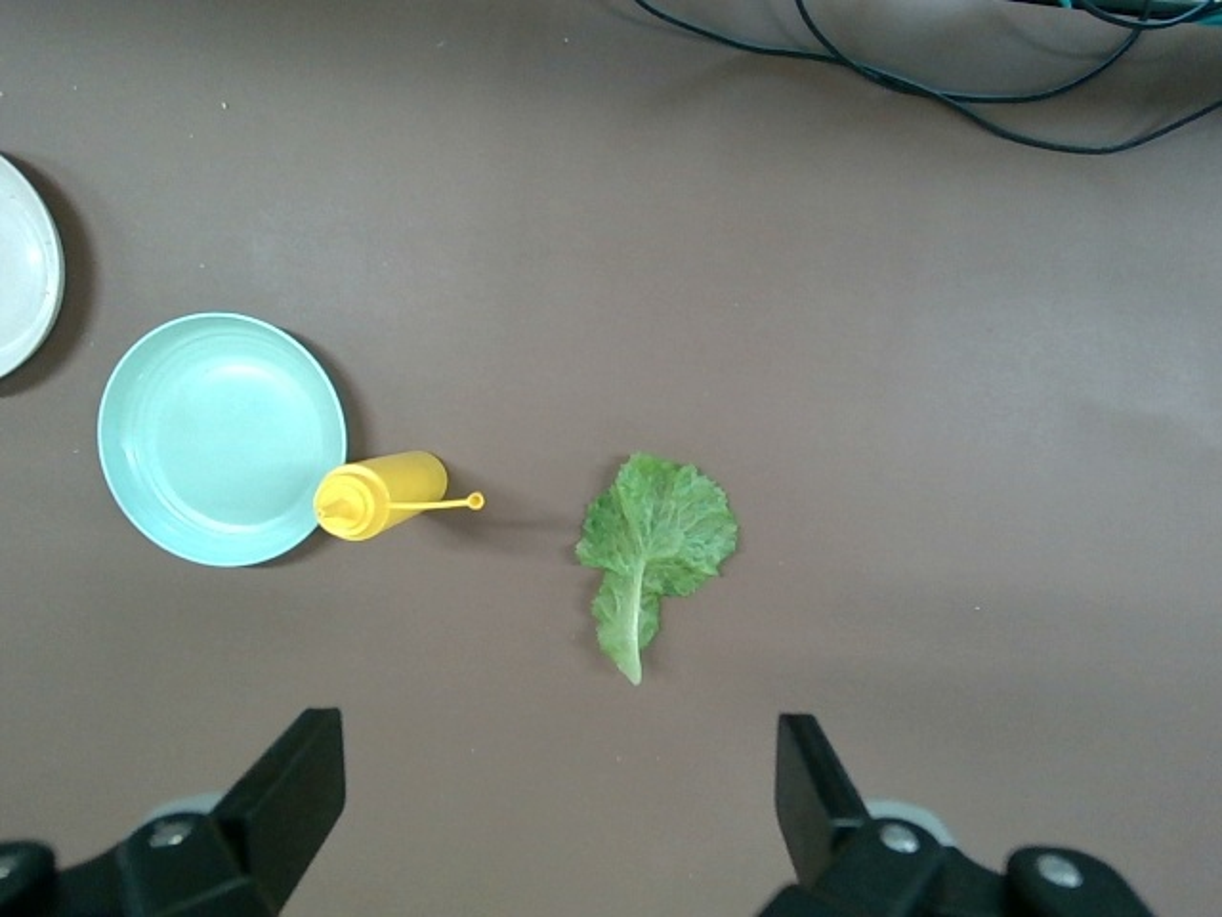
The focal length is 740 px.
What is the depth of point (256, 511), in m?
0.593
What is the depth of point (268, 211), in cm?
58.1
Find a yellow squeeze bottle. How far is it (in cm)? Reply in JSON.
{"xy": [379, 497], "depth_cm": 45.3}
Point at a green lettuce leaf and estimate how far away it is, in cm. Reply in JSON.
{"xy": [653, 537], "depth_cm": 57.5}
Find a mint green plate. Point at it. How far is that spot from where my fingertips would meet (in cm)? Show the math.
Where the fingertips would meet: at (567, 731), depth ≈ 16.4 cm
Mint green plate: at (220, 440), depth ≈ 59.0 cm
Forward = object depth - fingertip depth = 59.0 - 16.4 = 42.6 cm
Right of the fingertips ≈ -30.7 cm
Down from the fingertips ≈ -7.7 cm
Total distance = √(forward² + right² + down²) = √(42.6² + (-30.7)² + (-7.7)²) = 53.1 cm
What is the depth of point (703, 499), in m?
0.581
